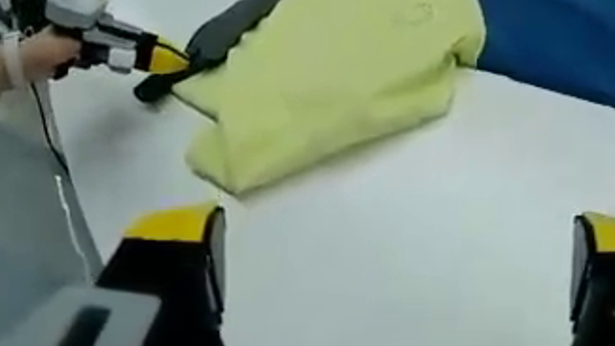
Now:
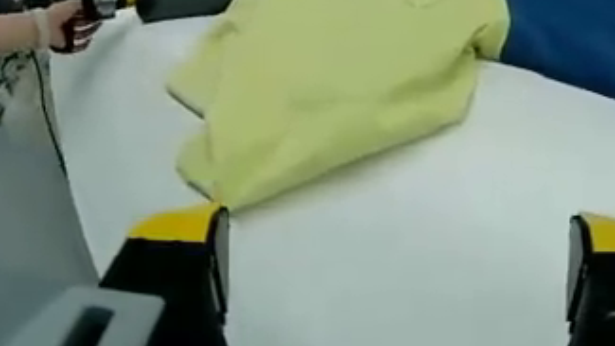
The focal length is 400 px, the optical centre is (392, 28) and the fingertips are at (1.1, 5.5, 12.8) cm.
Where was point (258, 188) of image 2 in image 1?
[261, 173]
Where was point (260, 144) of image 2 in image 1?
[263, 137]
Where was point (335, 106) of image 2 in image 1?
[332, 105]
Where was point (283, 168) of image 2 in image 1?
[284, 156]
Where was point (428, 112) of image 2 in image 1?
[414, 108]
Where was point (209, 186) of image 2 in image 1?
[215, 172]
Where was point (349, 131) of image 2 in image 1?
[344, 125]
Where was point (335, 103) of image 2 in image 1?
[332, 102]
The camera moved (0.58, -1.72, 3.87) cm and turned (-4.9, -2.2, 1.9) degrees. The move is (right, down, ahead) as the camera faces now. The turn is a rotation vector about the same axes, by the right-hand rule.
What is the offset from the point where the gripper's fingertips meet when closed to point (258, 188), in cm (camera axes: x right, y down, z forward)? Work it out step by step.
Same point in image 1: (261, 173)
Lens distortion: large, but it mostly cancels out here
Corrected for the turn = (261, 173) rotated by (4.9, 2.2, -1.9) degrees = (285, 138)
Parallax in y = 138 - 188 = -50 px
Pixels from centre = 138 - 28 = 110 px
Depth = (focal length * move down - pixels from centre * move ahead) / parallax = (400 * (-1.72) - 110 * 3.87) / (-50) = (-688 - 425.7) / (-50) = -1113.7 / (-50) = 22.3 cm
Right of the camera ~ -8.2 cm
Down from the camera ~ 9.8 cm
Offset = (right, down, depth) - fingertips = (-8.2, 9.8, 22.3) - (1.1, 5.5, 12.8) = (-9.3, 4.3, 9.5) cm
Would the fingertips close on that exact spot? no
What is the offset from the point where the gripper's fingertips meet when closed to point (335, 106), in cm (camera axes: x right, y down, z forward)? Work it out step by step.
Same point in image 1: (332, 105)
Lens distortion: small
Corrected for the turn = (332, 105) rotated by (4.9, 2.2, -1.9) degrees = (350, 71)
Parallax in y = 71 - 106 = -35 px
Pixels from centre = 71 - 28 = 43 px
Depth = (focal length * move down - pixels from centre * move ahead) / parallax = (400 * (-1.72) - 43 * 3.87) / (-35) = (-688 - 166.41) / (-35) = -854.41 / (-35) = 24.4 cm
Right of the camera = (x - centre x) * depth / focal length = (335 - 392) * 24.4 / 400 = -3.5 cm
Down from the camera = (y - centre y) * depth / focal length = (106 - 28) * 24.4 / 400 = 4.8 cm
Offset = (right, down, depth) - fingertips = (-3.5, 4.8, 24.4) - (1.1, 5.5, 12.8) = (-4.6, -0.7, 11.6) cm
Would the fingertips close on that exact spot? no
